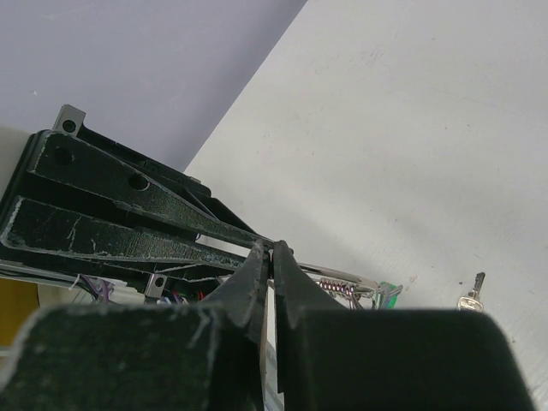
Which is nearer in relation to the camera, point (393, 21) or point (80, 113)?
point (80, 113)

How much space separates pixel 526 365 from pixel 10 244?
423 mm

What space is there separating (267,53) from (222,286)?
0.831m

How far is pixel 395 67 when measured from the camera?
0.540 meters

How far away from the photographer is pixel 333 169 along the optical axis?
538mm

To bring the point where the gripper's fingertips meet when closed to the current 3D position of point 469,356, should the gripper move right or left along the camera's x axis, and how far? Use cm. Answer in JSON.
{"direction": "right", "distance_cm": 2.0}

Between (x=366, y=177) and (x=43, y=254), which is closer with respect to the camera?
(x=43, y=254)

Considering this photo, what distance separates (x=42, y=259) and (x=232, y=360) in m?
0.152

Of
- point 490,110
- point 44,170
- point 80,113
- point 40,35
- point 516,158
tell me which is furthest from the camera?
point 40,35

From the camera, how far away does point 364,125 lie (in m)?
0.535

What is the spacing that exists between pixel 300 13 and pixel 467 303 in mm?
677

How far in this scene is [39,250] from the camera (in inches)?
5.53

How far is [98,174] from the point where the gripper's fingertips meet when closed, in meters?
0.085

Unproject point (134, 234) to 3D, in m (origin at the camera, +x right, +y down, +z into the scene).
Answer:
(-0.065, 0.012, 0.153)

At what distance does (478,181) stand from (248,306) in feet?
1.381

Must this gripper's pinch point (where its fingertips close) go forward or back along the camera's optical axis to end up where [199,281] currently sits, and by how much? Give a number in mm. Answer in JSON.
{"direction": "forward", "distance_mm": 49}

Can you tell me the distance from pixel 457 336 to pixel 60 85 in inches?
29.53

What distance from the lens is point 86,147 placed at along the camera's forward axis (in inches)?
5.82

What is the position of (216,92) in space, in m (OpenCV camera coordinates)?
(-0.141, -0.275, 0.794)

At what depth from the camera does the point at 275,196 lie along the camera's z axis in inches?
23.20

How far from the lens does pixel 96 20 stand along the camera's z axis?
0.592m

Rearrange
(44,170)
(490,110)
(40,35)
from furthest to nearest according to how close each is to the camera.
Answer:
(40,35), (490,110), (44,170)

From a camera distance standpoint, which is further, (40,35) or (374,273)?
(40,35)

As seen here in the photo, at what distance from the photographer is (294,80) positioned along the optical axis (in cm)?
67.2

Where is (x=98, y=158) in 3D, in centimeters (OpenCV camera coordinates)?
(-8.0, -2.2, 15.0)

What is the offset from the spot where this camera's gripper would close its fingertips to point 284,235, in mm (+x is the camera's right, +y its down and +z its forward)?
(17, 28, 397)

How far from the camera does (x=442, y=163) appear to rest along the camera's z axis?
1.444ft
